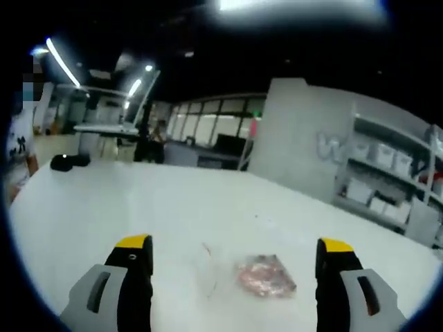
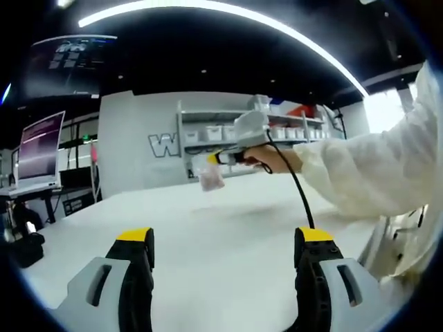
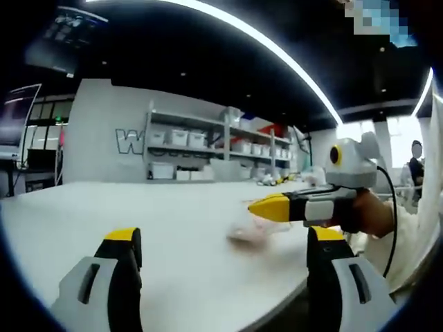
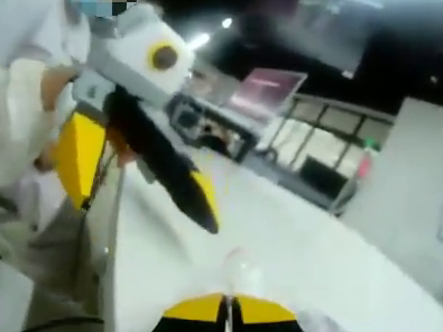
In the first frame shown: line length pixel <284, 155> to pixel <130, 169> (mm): 2323
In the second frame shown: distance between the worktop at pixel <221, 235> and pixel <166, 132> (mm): 2690
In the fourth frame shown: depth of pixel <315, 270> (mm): 282
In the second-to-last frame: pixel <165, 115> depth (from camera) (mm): 2253
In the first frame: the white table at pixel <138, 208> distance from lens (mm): 250
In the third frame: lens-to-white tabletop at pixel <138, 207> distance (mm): 376
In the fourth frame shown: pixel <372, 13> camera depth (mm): 566
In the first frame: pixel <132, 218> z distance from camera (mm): 213
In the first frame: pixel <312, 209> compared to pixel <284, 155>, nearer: pixel <312, 209>
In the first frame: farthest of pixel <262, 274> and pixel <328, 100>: pixel <328, 100>
